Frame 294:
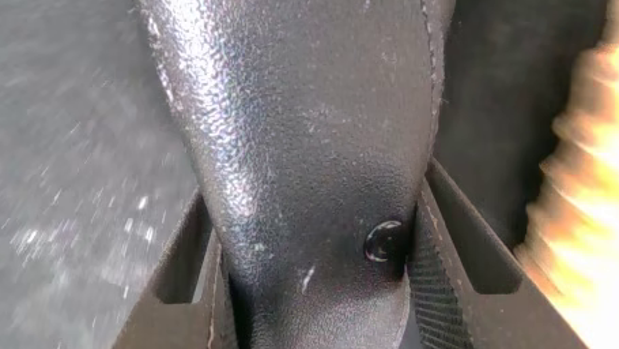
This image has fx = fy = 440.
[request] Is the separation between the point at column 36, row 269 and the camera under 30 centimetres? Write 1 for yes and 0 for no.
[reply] 1
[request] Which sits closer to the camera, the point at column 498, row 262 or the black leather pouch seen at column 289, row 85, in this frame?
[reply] the black leather pouch seen at column 289, row 85
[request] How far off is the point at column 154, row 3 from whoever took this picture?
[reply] around 8.6 centimetres
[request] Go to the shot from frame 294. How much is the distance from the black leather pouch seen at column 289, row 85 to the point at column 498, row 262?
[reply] around 7.0 centimetres
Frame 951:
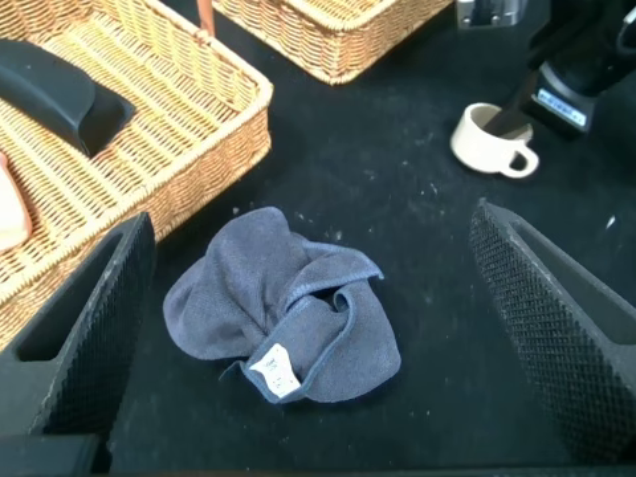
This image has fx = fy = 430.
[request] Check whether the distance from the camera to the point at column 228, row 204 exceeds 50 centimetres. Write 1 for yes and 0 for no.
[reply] 0
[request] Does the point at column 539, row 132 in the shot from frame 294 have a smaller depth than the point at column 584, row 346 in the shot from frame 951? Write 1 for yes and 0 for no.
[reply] 0
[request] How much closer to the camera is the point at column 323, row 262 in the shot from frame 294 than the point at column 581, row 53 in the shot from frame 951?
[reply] 18.4 centimetres
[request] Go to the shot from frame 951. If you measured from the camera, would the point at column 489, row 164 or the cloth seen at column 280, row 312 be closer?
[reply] the cloth seen at column 280, row 312
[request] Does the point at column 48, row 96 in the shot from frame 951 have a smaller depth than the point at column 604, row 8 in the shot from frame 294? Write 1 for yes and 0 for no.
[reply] 0
